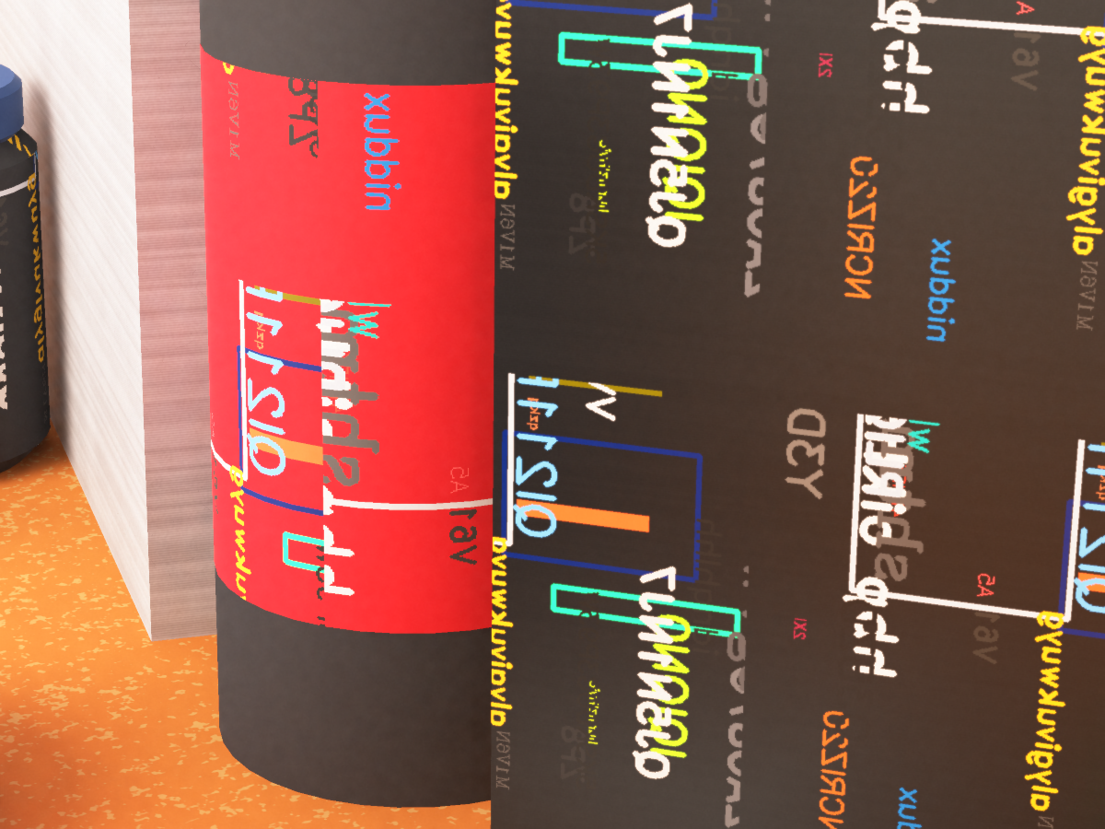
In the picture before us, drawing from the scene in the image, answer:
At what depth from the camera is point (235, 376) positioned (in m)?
0.578

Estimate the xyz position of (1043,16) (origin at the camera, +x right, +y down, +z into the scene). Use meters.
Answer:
(0.070, -0.057, 0.400)

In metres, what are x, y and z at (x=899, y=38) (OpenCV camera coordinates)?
(0.051, -0.055, 0.407)

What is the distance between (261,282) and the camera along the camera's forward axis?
56.4cm

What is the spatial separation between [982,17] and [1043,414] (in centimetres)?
6.0

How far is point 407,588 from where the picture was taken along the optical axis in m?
0.573

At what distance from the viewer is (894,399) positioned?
425 millimetres

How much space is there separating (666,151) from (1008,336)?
0.193ft

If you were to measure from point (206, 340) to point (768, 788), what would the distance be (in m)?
0.243

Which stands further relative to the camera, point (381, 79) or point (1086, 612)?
point (381, 79)

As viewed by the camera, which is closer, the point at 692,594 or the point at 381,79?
the point at 692,594

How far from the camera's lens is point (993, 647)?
432mm

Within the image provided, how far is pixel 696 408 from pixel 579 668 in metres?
0.051

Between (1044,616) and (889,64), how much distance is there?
0.290 feet

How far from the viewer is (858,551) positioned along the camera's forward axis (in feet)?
1.424

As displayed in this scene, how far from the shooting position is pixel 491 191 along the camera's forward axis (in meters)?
0.550

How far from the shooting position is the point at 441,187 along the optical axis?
0.546 metres

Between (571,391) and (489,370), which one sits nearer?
(571,391)

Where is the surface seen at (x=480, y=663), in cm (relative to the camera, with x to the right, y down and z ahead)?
(-1.5, 5.2, 58.2)

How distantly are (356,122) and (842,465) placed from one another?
0.154 meters

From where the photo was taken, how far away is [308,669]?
585mm
